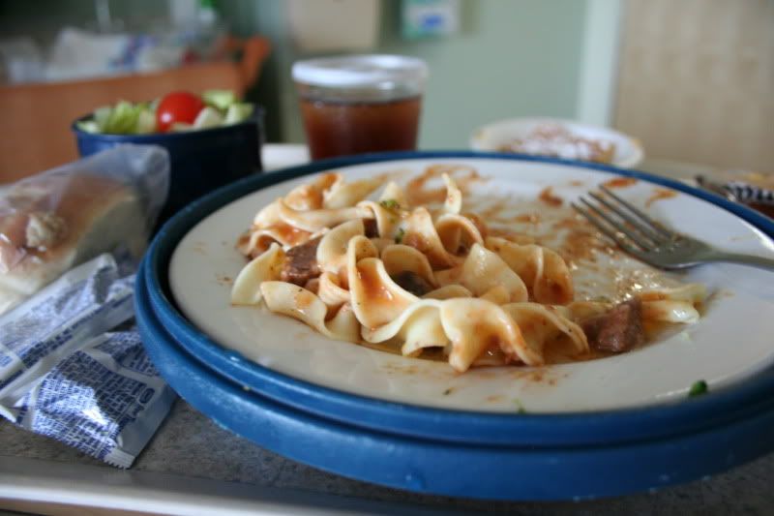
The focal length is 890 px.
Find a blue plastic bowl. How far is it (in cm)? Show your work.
Pixel: (193, 157)
Endpoints: (79, 153), (259, 159)
Span in pixels = √((259 - 79)² + (159 - 153)²) = 180 px
Physical span ≈ 10.8 cm
Depth = focal length · physical span / span in pixels = 890 · 10.8 / 180 = 53.4 cm
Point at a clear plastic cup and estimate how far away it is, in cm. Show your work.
Pixel: (360, 103)
Endpoints: (301, 107), (421, 98)
Span in pixels = √((421 - 301)² + (107 - 98)²) = 120 px
Physical span ≈ 8.0 cm
Depth = focal length · physical span / span in pixels = 890 · 8.0 / 120 = 59.3 cm
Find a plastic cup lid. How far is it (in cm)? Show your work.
Pixel: (359, 71)
Endpoints: (292, 73), (427, 69)
Span in pixels = √((427 - 292)² + (73 - 69)²) = 135 px
Physical span ≈ 8.9 cm
Depth = focal length · physical span / span in pixels = 890 · 8.9 / 135 = 58.7 cm
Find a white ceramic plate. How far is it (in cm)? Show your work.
Pixel: (526, 126)
Endpoints: (476, 130), (640, 145)
Span in pixels = √((640 - 476)² + (145 - 130)²) = 165 px
Physical span ≈ 12.1 cm
Depth = focal length · physical span / span in pixels = 890 · 12.1 / 165 = 65.3 cm
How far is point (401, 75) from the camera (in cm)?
58.1
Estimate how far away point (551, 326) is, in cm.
37.9
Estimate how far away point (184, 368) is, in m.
0.353
